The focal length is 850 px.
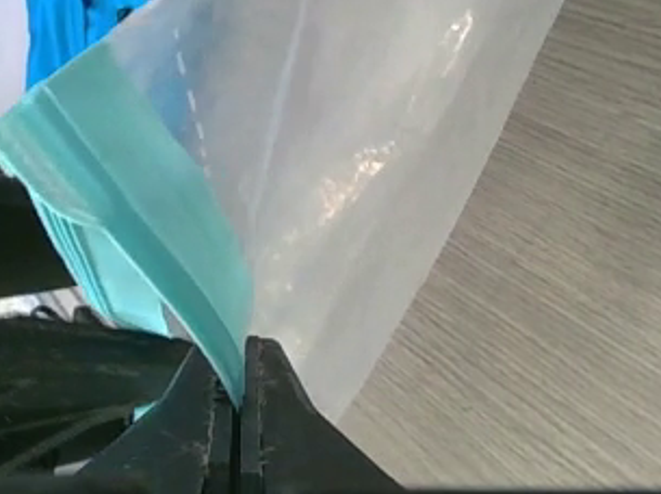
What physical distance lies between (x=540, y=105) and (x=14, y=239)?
20.4 centimetres

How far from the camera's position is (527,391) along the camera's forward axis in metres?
0.33

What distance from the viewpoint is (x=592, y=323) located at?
1.004 ft

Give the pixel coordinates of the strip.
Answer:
(131, 198)

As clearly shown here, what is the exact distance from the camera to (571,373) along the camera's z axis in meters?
0.32

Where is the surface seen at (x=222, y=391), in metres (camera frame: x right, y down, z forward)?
(-0.015, 0.019, 0.112)

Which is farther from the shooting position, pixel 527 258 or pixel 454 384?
pixel 454 384

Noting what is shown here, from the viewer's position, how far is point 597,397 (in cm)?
30.7

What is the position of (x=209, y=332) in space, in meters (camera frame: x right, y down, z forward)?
(-0.019, 0.013, 0.128)

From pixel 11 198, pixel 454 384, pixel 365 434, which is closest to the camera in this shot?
pixel 11 198

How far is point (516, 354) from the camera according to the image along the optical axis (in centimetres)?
33.4

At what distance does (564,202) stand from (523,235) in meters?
0.02

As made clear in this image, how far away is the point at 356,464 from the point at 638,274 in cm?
22.6

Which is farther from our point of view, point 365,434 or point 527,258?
point 365,434

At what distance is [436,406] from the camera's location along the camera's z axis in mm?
372

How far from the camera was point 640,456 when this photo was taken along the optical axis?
296mm

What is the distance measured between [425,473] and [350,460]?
0.30 metres

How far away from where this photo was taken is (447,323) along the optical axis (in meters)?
0.36
